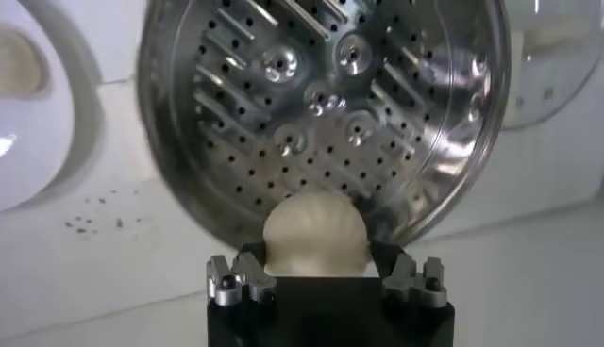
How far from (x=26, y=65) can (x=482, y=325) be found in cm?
63.5

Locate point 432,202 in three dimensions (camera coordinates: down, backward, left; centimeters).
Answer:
(2.6, -29.3, -12.1)

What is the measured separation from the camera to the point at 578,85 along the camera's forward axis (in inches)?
20.45

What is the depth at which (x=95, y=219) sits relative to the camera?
0.460 meters

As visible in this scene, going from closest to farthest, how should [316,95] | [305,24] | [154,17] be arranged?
[154,17] < [305,24] < [316,95]

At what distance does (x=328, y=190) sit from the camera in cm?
34.2

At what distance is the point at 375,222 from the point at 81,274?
0.472 meters

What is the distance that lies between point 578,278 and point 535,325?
0.408 ft

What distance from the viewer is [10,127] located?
15.61 inches

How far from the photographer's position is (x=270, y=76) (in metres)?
0.295

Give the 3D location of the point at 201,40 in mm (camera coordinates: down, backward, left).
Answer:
(-121, -275, 93)

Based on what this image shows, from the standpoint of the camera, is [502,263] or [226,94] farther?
[502,263]

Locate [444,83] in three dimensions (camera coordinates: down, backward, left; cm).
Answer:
(-9.6, -32.3, -14.7)

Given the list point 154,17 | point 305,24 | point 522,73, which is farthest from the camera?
point 522,73

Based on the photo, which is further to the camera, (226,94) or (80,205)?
(80,205)

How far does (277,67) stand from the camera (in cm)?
29.3

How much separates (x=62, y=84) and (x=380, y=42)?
378mm

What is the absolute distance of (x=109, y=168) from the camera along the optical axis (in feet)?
1.441

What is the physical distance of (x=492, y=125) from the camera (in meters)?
0.273

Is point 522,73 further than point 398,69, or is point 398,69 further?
point 522,73

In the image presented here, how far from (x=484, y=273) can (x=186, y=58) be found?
49.6 cm

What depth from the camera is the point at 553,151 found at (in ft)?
1.836

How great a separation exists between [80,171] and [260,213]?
0.290m
